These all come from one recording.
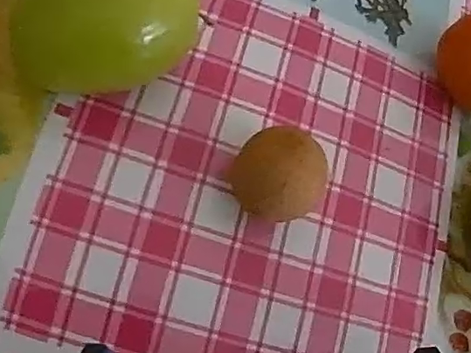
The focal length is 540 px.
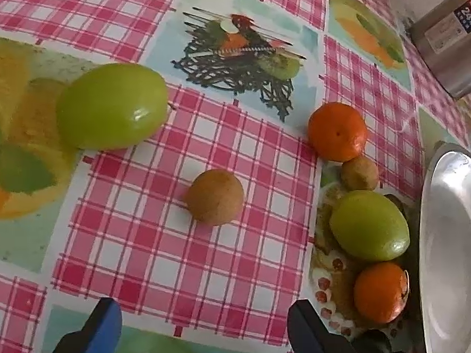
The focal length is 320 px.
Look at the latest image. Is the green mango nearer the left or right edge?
Left.
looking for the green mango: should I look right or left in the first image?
Left.
